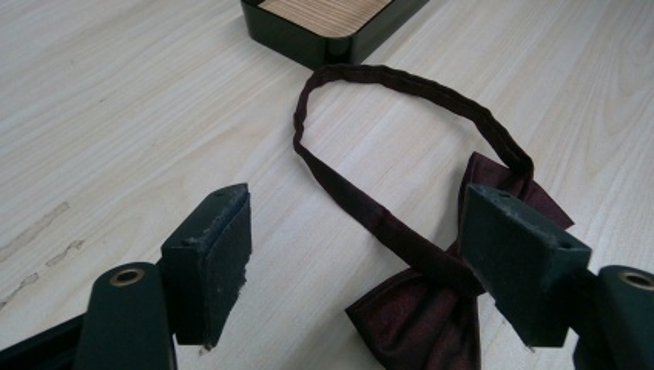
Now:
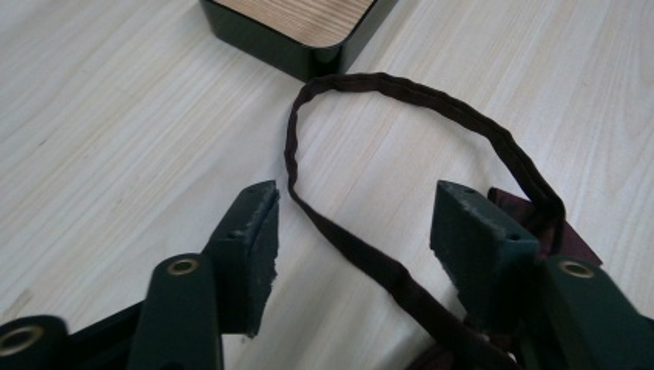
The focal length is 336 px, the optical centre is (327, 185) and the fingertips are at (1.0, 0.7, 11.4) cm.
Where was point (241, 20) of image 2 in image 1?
[272, 20]
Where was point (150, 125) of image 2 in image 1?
[188, 94]
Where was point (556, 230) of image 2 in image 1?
[524, 182]
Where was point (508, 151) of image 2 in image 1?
[487, 126]
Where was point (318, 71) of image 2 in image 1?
[330, 62]
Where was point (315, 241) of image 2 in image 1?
[311, 189]
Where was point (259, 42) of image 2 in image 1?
[285, 40]
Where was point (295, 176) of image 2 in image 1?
[301, 136]
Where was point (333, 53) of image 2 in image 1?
[345, 47]
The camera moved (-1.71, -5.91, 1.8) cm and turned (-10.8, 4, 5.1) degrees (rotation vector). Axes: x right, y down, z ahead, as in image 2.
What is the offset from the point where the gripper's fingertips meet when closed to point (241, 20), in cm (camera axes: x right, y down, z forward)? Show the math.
Same point in image 1: (272, 20)
Lens distortion: small
Corrected for the turn = (272, 20) rotated by (10.8, -4, -5.1) degrees = (220, -64)
Parallax in y = -64 - 20 = -84 px
Pixels from centre = -64 - 185 = -249 px
Depth = (focal length × move down - pixels from centre × move ahead) / parallax = (336 × (-5.91) - (-249) × 1.8) / (-84) = (-1985.76 - (-448.2)) / (-84) = -1537.56 / (-84) = 18.3 cm
Right of the camera = (x - centre x) × depth / focal length = (241 - 327) × 18.3 / 336 = -4.7 cm
Down from the camera = (y - centre y) × depth / focal length = (20 - 185) × 18.3 / 336 = -9.0 cm
From the fingertips = (right, down, depth) - fingertips = (-4.7, -9.0, 18.3) - (1.0, 0.7, 11.4) = (-5.7, -9.7, 6.9) cm
Is that point where the fingertips would close? no
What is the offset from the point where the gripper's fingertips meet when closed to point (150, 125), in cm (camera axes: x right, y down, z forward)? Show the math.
Same point in image 1: (188, 94)
Lens distortion: small
Corrected for the turn = (188, 94) rotated by (10.8, -4, -5.1) degrees = (137, 33)
Parallax in y = 33 - 125 = -92 px
Pixels from centre = 33 - 185 = -152 px
Depth = (focal length × move down - pixels from centre × move ahead) / parallax = (336 × (-5.91) - (-152) × 1.8) / (-92) = (-1985.76 - (-273.6)) / (-92) = -1712.16 / (-92) = 18.6 cm
Right of the camera = (x - centre x) × depth / focal length = (150 - 327) × 18.6 / 336 = -9.8 cm
Down from the camera = (y - centre y) × depth / focal length = (125 - 185) × 18.6 / 336 = -3.3 cm
From the fingertips = (right, down, depth) - fingertips = (-9.8, -3.3, 18.6) - (1.0, 0.7, 11.4) = (-10.8, -4.0, 7.2) cm
Is that point where the fingertips would close? no
